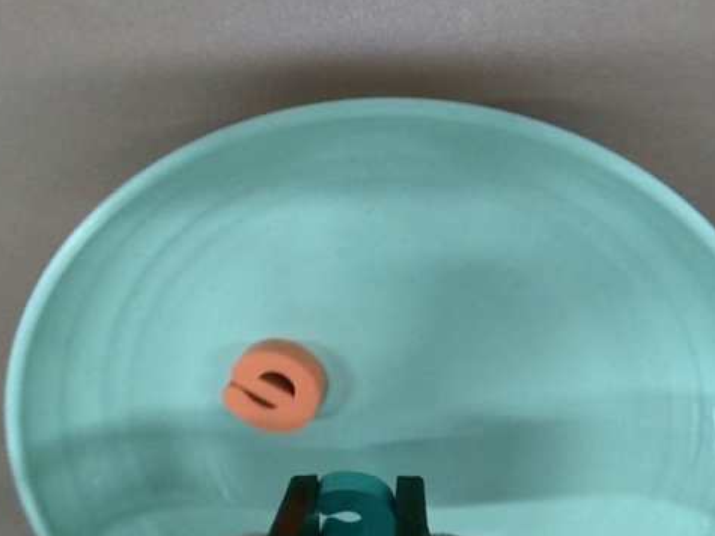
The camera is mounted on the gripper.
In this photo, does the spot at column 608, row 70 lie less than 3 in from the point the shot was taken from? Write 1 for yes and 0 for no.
0
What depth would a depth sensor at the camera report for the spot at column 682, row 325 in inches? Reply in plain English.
The spot at column 682, row 325 sits about 5.3 in away.
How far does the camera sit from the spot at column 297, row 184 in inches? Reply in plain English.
Somewhere near 5.3 in.
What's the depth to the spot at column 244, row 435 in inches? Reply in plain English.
About 6.6 in.
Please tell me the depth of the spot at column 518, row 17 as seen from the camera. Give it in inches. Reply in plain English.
The spot at column 518, row 17 sits about 5.0 in away.
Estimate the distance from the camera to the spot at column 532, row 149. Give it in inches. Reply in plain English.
Around 4.6 in.
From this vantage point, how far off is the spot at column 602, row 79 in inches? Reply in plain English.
It's about 5.1 in away.
